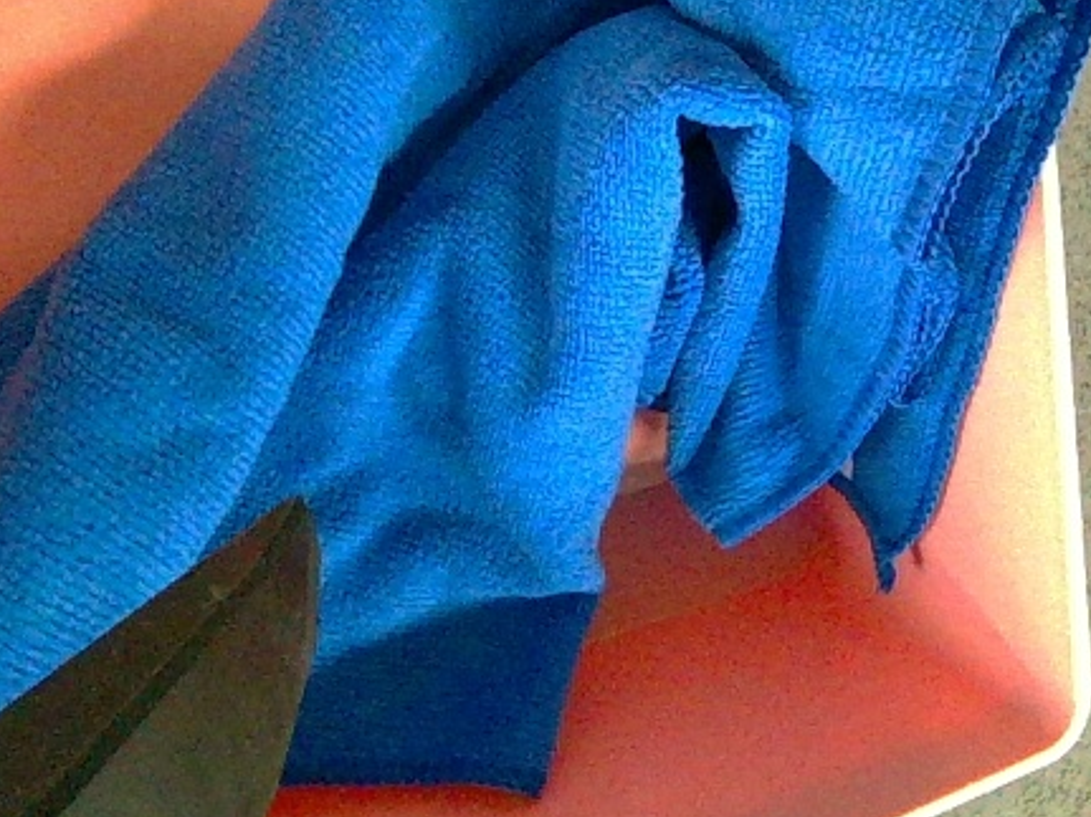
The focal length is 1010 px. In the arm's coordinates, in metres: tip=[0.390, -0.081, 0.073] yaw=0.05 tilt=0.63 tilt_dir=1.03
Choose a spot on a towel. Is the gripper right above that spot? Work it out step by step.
Towel: pixel (568, 294)
Going straight down, the gripper lands at: (478, 408)
Gap right in the image ~ 0.013 m
Gap up in the image ~ 0.022 m
Image right, in the arm's axes = (cos(yaw), sin(yaw)) = (cos(0.05), sin(0.05)) = (0.999, 0.050)
Image up, in the arm's axes = (-sin(yaw), cos(yaw)) = (-0.050, 0.999)
Move = gap right * image right + gap up * image up = 0.013 * (0.999, 0.050) + 0.022 * (-0.050, 0.999) = (0.012, 0.023) m
Goal = tip + move = (0.390, -0.081) + (0.012, 0.023) = (0.402, -0.058) m
Distance to move = sqrt(0.012**2 + 0.023**2) = 0.026 m
Lined up (within 0.02 m)? 0.026 >= 0.02, so no
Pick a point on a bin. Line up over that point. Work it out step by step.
Bin: pixel (844, 699)
Going straight down, the gripper lands at: (478, 408)
Gap right in the image ~ 0.087 m
Gap up in the image ~ -0.069 m
Image right, in the arm's axes = (cos(yaw), sin(yaw)) = (cos(0.05), sin(0.05)) = (0.999, 0.050)
Image up, in the arm's axes = (-sin(yaw), cos(yaw)) = (-0.050, 0.999)
Move = gap right * image right + gap up * image up = 0.087 * (0.999, 0.050) + (-0.069) * (-0.050, 0.999) = (0.090, -0.065) m
Goal = tip + move = (0.390, -0.081) + (0.090, -0.065) = (0.480, -0.146) m
Distance to move = sqrt(0.090**2 + (-0.065)**2) = 0.111 m
Lined up to begin with (within 0.02 m)? 0.111 >= 0.02, so no
